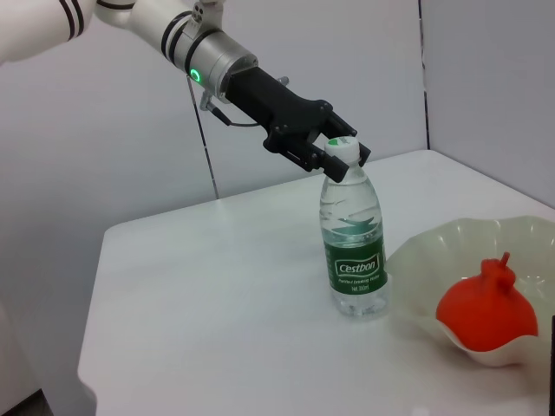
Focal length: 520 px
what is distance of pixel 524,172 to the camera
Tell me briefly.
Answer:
Roughly 0.732 m from the viewpoint.
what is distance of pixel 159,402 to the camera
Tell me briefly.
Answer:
Roughly 0.477 m from the viewpoint.
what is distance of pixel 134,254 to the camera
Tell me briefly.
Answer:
Roughly 0.775 m from the viewpoint.
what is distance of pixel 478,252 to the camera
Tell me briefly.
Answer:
Roughly 0.564 m from the viewpoint.
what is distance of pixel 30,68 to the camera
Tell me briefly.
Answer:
Roughly 0.792 m from the viewpoint.
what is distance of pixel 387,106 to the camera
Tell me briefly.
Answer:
Roughly 0.945 m from the viewpoint.
